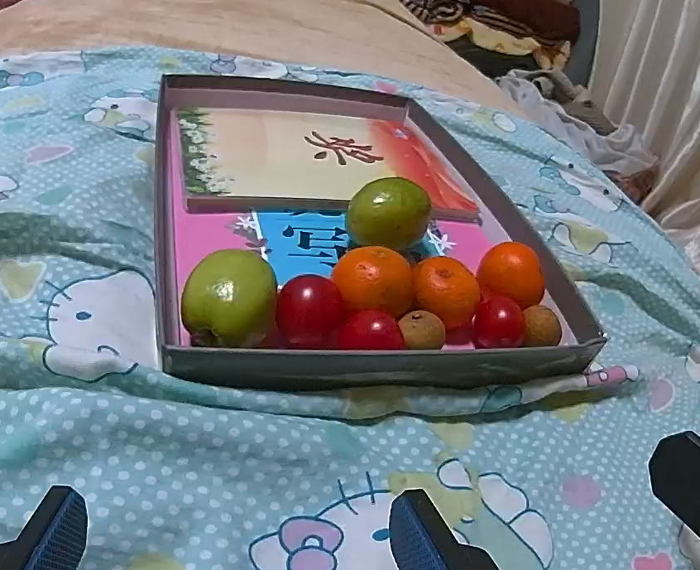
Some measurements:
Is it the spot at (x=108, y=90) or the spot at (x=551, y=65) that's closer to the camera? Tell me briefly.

the spot at (x=108, y=90)

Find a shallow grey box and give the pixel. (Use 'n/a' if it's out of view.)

(x=378, y=367)

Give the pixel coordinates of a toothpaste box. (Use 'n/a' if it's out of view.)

n/a

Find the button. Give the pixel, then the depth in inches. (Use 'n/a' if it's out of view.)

n/a

